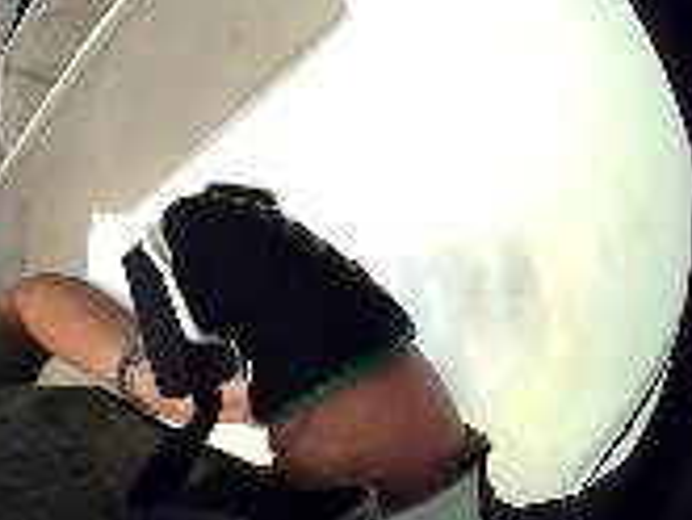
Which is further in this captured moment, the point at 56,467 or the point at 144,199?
the point at 144,199

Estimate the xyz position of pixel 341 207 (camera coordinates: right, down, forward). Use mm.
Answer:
(-2, -37, 246)

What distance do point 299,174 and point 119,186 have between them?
0.168 metres

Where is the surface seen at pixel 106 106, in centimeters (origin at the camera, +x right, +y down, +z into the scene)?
(-15.2, -10.7, 16.4)

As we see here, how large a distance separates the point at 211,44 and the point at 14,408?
38.5 cm

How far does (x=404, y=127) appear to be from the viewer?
23.4 centimetres

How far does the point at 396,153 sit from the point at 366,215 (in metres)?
0.047

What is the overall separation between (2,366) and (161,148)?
31.1 cm

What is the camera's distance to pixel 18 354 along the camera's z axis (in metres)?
0.235

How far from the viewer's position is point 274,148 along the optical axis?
257 mm

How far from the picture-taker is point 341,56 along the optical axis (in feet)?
0.792

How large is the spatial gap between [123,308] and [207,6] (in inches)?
11.93

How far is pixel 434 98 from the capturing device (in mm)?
228

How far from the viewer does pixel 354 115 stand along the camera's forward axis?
241 millimetres

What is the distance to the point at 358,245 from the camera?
0.244 metres

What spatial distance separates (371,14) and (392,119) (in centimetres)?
9.0

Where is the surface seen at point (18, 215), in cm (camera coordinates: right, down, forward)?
(-211.5, -23.0, 139.5)

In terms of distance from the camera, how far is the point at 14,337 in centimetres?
23.2

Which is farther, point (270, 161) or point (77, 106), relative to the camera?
point (270, 161)

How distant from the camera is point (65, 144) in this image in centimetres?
16.4

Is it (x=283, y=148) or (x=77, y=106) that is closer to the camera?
(x=77, y=106)
